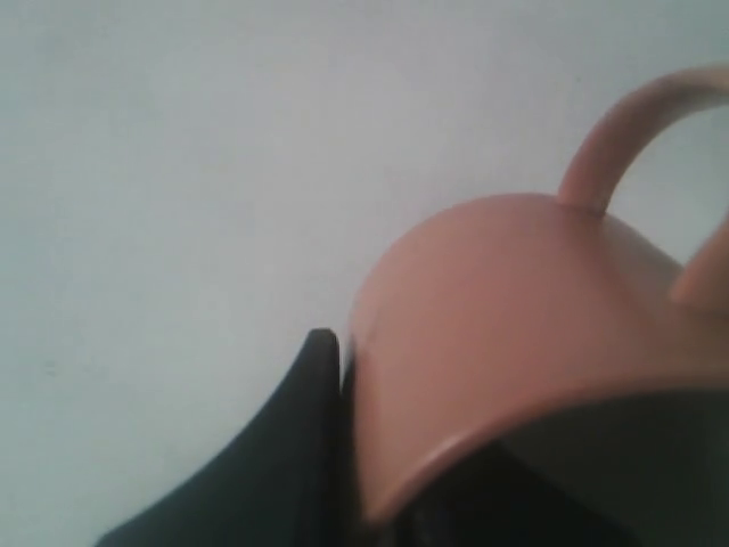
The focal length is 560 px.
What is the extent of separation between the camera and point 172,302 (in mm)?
164

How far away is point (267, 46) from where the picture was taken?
0.526 ft

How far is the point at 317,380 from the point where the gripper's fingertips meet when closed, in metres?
0.035

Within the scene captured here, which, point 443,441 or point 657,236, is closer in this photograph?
point 443,441

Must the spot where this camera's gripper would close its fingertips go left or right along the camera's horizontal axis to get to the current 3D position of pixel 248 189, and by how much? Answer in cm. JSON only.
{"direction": "left", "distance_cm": 3.3}

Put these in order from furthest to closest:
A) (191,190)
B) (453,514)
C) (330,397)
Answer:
(191,190), (330,397), (453,514)

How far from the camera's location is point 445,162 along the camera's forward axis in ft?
0.577

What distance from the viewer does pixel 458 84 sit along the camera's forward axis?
0.173 meters

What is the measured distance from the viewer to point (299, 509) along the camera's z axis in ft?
0.204

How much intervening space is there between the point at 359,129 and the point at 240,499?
0.126 m

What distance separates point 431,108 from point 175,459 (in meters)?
0.132

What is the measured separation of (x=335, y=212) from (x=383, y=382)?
0.287ft

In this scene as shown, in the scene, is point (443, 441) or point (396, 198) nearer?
point (443, 441)

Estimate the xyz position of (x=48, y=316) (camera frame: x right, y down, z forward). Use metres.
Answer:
(-0.087, 0.019, 0.157)

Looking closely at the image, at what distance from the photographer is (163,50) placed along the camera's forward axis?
155 mm

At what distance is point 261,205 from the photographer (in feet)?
0.544

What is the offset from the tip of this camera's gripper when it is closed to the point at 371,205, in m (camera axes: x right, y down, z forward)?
(0.003, -0.045, 0.052)

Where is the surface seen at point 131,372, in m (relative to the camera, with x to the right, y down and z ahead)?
(-0.067, 0.036, 0.164)

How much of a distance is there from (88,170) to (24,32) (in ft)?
0.124

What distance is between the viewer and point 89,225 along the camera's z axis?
0.514 feet

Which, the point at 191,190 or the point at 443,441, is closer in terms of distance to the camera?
the point at 443,441

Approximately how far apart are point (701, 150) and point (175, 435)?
0.638 feet

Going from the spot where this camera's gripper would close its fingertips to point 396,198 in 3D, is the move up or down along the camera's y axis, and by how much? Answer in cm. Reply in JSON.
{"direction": "up", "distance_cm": 4.8}

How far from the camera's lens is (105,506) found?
0.550 feet

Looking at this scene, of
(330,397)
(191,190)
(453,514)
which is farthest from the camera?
(191,190)

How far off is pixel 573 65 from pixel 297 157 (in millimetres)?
93

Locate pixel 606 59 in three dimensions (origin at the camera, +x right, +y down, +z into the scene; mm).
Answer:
(78, -61, 182)
